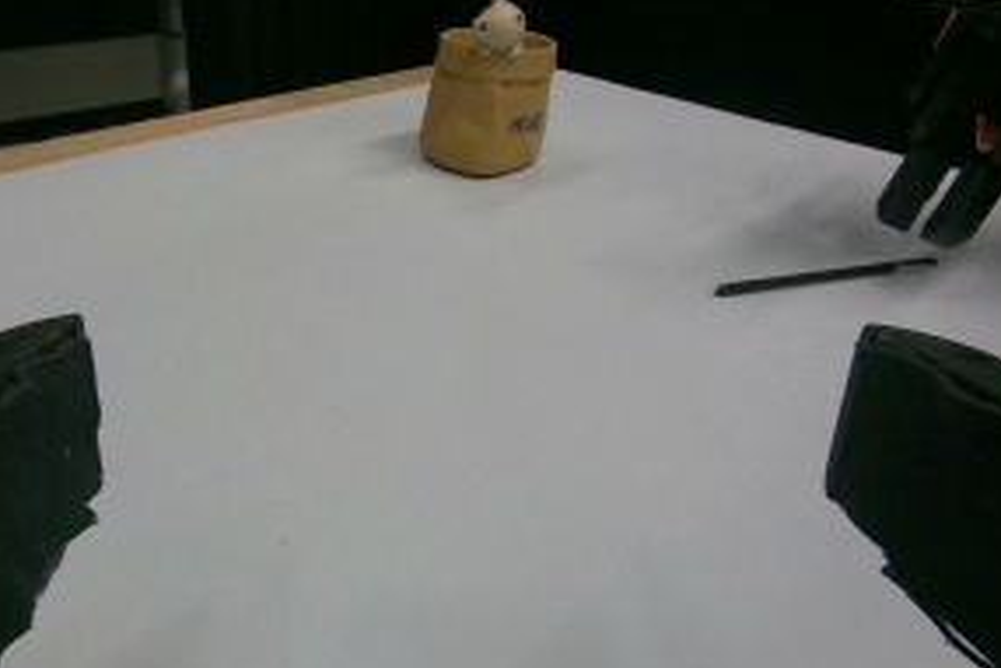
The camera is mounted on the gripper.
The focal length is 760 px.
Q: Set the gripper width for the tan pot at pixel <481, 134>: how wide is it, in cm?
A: 7.6
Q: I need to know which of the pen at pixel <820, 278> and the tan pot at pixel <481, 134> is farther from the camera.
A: tan pot
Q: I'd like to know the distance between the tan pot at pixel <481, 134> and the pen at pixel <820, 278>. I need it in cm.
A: 20.4
